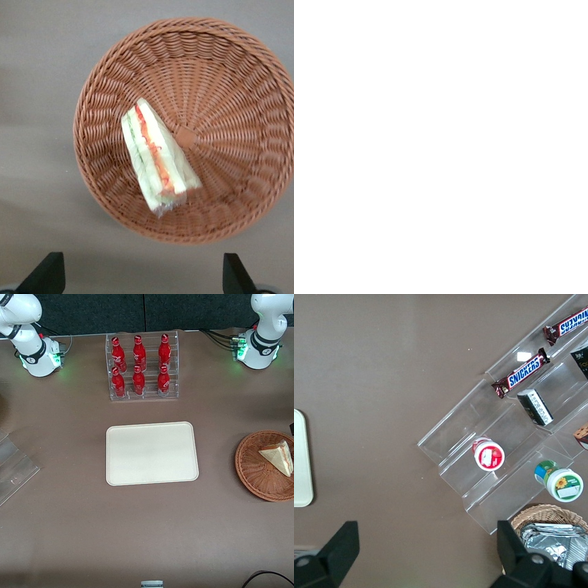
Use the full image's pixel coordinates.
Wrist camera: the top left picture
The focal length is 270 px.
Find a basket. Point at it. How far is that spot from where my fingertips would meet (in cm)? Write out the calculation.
Where the fingertips would meet: pixel (146, 256), depth ≈ 16.3 cm
Basket: pixel (254, 83), depth ≈ 35.1 cm
Forward = object depth - fingertip depth = 35.1 - 16.3 = 18.8 cm
Right of the fingertips ≈ 12.8 cm
Down from the fingertips ≈ -16.6 cm
Straight-line distance = sqrt(forward^2 + right^2 + down^2) = sqrt(18.8^2 + 12.8^2 + (-16.6)^2) = 28.2 cm
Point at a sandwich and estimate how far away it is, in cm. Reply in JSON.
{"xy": [158, 163], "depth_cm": 30.6}
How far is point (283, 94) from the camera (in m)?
0.321
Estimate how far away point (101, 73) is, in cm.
32.8
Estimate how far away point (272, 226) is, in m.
0.430
